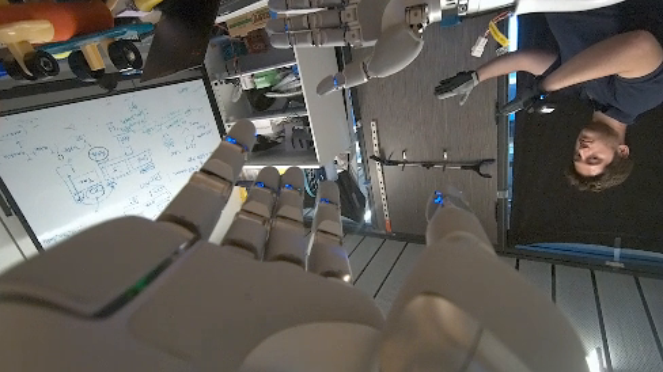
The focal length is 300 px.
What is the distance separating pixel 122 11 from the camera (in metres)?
0.766

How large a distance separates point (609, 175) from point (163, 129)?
2.261 m

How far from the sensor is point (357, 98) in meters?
2.060

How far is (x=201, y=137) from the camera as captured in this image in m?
2.047

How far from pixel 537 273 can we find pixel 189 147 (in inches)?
89.44

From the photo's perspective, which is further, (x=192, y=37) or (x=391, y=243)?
(x=391, y=243)

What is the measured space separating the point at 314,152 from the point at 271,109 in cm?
46.8

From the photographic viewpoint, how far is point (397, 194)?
2.172 metres

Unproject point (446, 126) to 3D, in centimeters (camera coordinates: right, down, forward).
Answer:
(71.4, -33.7, 182.6)

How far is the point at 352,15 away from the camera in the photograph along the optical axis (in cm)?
33.9

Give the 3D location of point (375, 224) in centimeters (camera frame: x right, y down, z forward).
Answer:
(35.7, 28.5, 236.8)

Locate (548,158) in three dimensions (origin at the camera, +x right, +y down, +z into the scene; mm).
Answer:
(1207, -143, 1611)

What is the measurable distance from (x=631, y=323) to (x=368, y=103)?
1.761 m

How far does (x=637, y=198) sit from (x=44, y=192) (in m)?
2.973

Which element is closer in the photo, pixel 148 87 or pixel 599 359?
pixel 599 359

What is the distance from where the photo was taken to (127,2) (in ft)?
2.349

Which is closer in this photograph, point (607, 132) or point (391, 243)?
point (607, 132)

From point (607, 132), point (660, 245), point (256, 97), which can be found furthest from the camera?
point (256, 97)

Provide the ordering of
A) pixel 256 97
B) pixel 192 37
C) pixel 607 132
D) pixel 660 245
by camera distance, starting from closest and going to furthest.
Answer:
pixel 192 37 < pixel 607 132 < pixel 660 245 < pixel 256 97

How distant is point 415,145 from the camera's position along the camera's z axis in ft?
6.480

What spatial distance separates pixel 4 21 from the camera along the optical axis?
0.470 metres

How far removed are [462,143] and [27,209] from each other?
229.7 cm

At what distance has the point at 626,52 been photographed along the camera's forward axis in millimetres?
876
